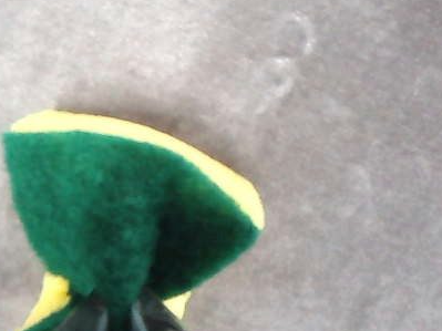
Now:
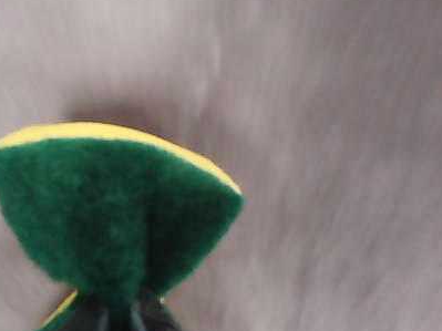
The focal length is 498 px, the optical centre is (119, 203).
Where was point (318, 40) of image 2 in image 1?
[426, 50]
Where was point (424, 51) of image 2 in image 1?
out of view
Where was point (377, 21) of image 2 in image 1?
out of view
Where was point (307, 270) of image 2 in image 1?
[366, 307]
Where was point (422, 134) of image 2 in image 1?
out of view
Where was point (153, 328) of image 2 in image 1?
on the gripper
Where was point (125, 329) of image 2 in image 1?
on the gripper
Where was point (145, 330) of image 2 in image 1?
on the gripper
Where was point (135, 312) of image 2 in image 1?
on the gripper
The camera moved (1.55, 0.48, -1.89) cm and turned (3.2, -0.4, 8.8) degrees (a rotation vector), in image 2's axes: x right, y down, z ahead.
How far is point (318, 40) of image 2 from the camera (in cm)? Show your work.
In image 1: (426, 50)
Lens distortion: small
Without the rotation = (426, 50) rotated by (-3.2, 0.4, -8.8) degrees = (401, 35)
Parallax in x = 401 - 318 = 83 px
Pixels from centre = 401 - 119 = 282 px
Depth = (focal length * move right - pixels from centre * move ahead) / parallax = (498 * 1.55 - 282 * (-1.89)) / 83 = (771.9 - (-532.98)) / 83 = 1304.88 / 83 = 15.7 cm
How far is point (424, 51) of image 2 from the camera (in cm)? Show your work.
In image 1: out of view, so can't triangulate
Estimated depth ~ 15.5 cm
